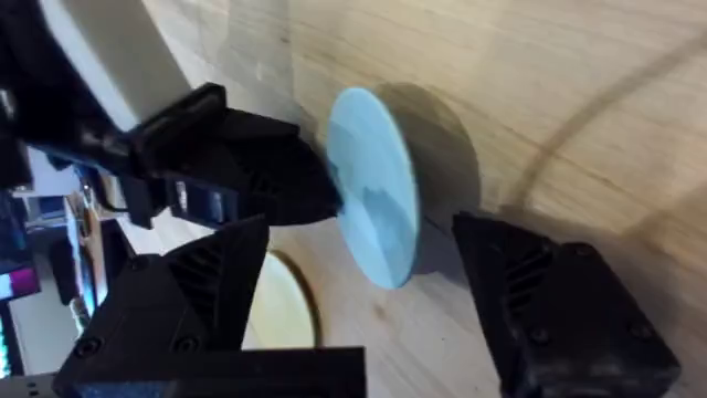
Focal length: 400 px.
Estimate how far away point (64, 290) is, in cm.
250.0
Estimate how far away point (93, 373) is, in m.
0.106
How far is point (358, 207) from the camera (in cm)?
24.6
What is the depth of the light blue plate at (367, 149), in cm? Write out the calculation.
Real size: about 10.8 cm
Edge pixels: (357, 88), (393, 287)
Size in the image = sqrt((393 - 357)^2 + (287 - 88)^2) = 202 px
Depth = focal length * real size / size in the image = 400 * 10.8 / 202 = 21.4 cm
